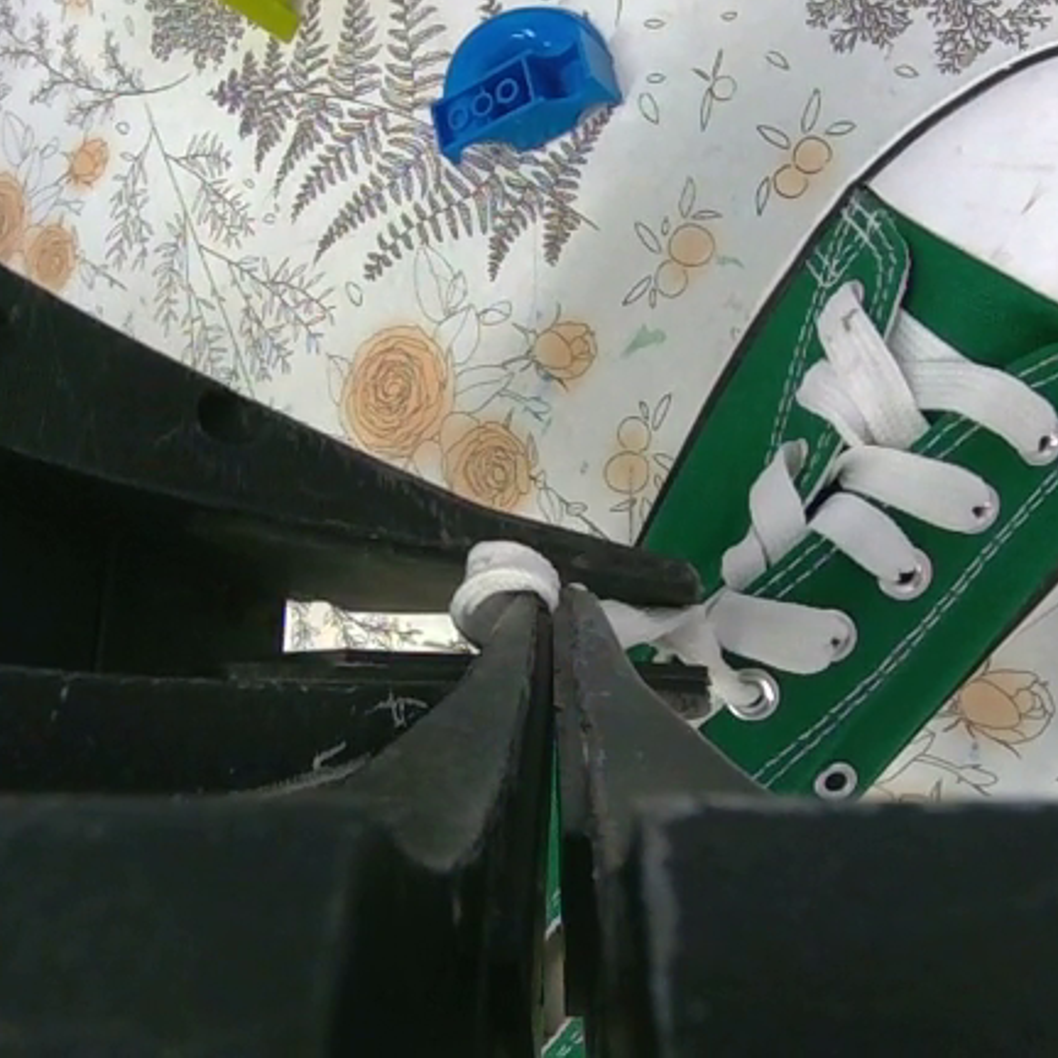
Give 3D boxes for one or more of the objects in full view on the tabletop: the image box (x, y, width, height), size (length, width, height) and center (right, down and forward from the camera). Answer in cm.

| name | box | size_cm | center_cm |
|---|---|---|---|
| blue plastic object | [431, 7, 191, 157] | [5.1, 3.9, 2.1] | [0.0, -12.3, 28.6] |

